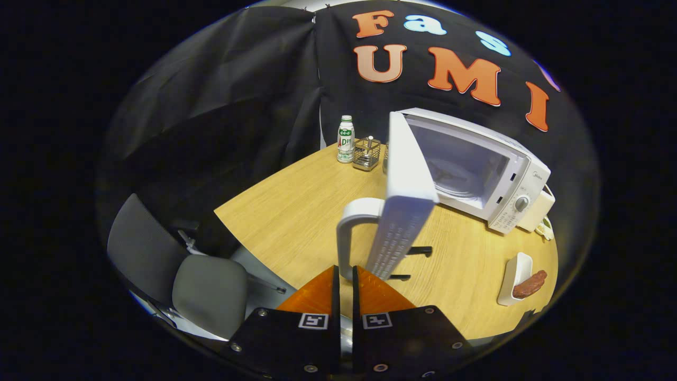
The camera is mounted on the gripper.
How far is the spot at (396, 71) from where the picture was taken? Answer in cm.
59.2
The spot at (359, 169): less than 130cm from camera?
Yes
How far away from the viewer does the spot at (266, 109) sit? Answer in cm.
69.1
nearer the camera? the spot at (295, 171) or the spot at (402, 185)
spot at (402, 185)
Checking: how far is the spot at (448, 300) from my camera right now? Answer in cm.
22.2
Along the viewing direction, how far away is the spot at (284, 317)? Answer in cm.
6.2
